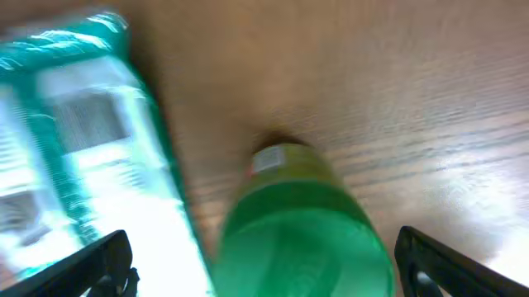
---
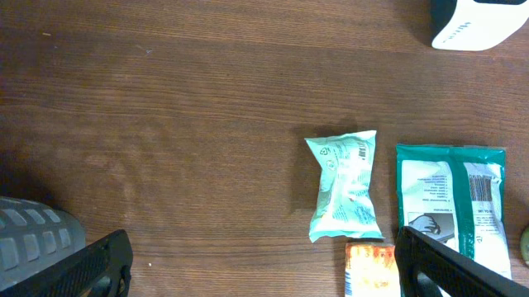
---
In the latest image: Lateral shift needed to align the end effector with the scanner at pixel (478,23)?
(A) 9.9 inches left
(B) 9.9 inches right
B
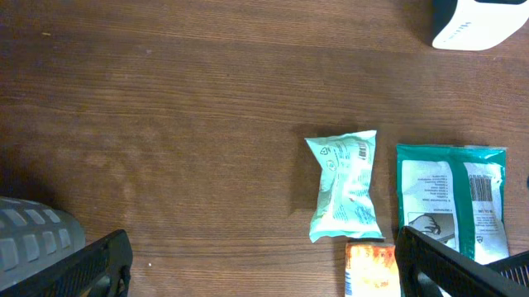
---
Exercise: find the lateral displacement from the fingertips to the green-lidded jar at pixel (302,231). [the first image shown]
0.5 inches right
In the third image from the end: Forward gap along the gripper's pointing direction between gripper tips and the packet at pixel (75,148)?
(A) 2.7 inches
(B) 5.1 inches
A
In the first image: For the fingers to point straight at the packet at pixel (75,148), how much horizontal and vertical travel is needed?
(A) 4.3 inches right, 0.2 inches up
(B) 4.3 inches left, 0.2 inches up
B
